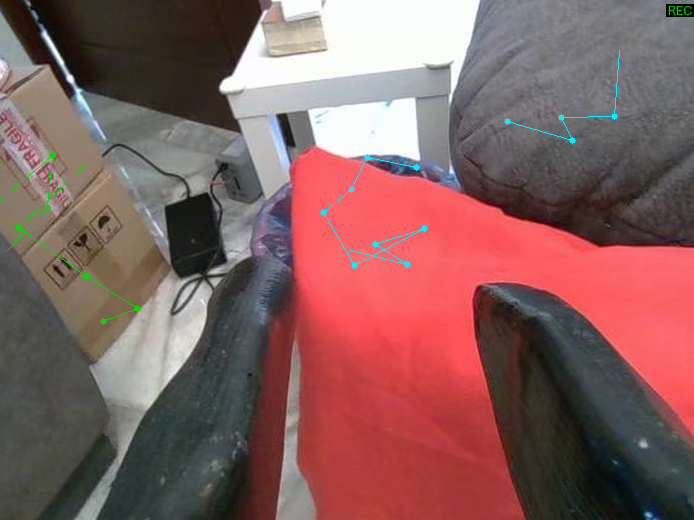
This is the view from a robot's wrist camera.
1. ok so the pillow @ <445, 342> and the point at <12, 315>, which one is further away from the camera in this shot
point at <12, 315>
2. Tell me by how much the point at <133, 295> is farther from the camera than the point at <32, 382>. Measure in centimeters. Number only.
36.4
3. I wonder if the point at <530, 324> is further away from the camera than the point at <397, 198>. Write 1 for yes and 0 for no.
0
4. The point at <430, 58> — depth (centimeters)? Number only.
71.9
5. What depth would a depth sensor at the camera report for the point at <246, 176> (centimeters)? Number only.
108.8
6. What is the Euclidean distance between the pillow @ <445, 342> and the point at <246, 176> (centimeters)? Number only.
95.2
